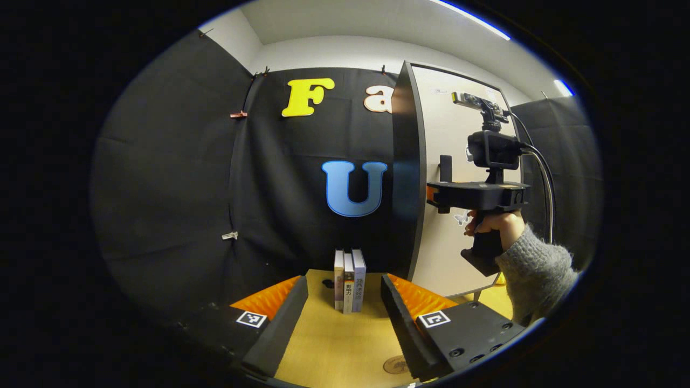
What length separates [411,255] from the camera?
38.4 cm

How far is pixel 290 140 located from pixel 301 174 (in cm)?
21.0

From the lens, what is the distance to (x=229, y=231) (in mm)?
733

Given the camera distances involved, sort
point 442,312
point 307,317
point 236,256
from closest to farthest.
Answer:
point 442,312 < point 307,317 < point 236,256

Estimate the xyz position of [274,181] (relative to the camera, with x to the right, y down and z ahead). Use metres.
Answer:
(-0.337, -0.078, 0.801)

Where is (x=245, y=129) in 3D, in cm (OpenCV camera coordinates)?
(-53.2, -41.4, 76.9)

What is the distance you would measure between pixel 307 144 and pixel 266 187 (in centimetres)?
32.2

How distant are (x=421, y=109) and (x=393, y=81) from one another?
72.0 cm

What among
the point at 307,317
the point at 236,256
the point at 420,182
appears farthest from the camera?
the point at 236,256

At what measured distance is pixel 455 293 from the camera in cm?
37.9

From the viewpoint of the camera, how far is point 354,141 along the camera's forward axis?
2.650 ft

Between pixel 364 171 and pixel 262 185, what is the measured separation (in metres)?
0.518

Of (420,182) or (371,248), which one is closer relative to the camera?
(420,182)

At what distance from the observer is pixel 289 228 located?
0.838m

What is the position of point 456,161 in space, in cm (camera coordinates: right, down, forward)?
(27.3, -9.3, 33.9)

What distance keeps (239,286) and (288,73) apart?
1468 mm

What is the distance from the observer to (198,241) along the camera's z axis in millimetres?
522

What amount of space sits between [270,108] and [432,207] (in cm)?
94.3

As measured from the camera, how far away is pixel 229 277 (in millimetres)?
663

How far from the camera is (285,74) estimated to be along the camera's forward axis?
0.774 m

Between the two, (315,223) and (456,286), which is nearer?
(456,286)

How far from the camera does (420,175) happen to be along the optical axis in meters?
0.364

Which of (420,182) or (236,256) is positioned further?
(236,256)
